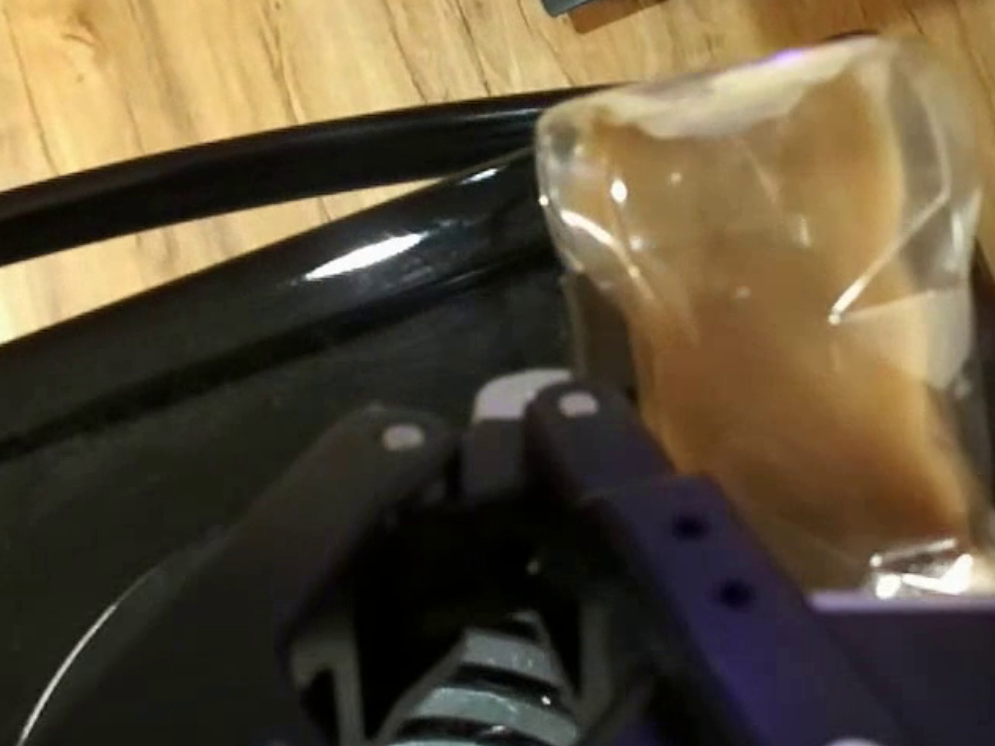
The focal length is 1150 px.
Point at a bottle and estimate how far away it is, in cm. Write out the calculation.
Pixel: (782, 300)
Opposite edges: (589, 371), (974, 310)
Size in the image = √((974 - 589)² + (371 - 310)²) = 390 px
Actual size ≈ 5.3 cm
Distance from the camera = focal length × actual size / size in the image = 1150 × 5.3 / 390 = 15.6 cm
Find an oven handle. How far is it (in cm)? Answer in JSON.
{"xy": [43, 189], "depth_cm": 37.2}
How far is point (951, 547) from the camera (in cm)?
14.7
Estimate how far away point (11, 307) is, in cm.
122.9
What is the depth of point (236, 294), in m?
0.275
